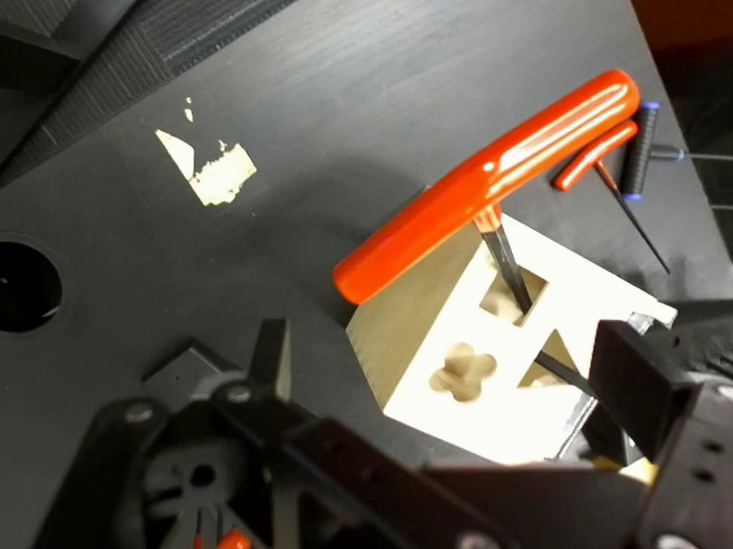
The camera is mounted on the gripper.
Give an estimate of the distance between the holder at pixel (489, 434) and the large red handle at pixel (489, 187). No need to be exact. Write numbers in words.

twenty-two centimetres

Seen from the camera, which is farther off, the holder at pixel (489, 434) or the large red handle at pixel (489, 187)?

the holder

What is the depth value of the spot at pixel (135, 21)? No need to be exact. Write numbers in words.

one hundred one centimetres

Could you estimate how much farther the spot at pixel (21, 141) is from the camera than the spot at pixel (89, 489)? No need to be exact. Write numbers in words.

ninety-one centimetres

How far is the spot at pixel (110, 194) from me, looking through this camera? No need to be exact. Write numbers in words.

forty-one centimetres

